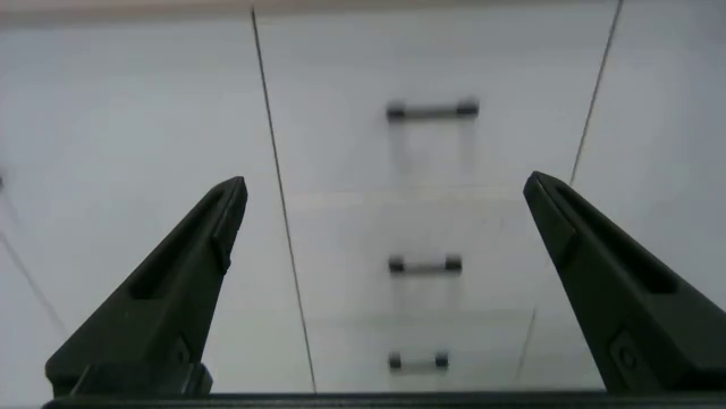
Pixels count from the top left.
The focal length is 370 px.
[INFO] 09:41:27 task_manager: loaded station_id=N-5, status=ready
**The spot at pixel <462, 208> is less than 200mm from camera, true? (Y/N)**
N.

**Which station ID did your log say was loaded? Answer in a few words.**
Station N-5

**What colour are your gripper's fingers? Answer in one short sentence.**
My gripper's fingers are black.

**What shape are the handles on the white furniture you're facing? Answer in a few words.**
Straight horizontal bars

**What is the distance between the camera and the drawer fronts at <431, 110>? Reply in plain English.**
Relative to the camera, the drawer fronts at <431, 110> sits at a depth of 415mm.

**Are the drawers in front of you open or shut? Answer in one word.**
Shut

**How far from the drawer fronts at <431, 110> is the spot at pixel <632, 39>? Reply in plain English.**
Measured in 3D, the distance from the spot at pixel <632, 39> to the drawer fronts at <431, 110> is 222mm.

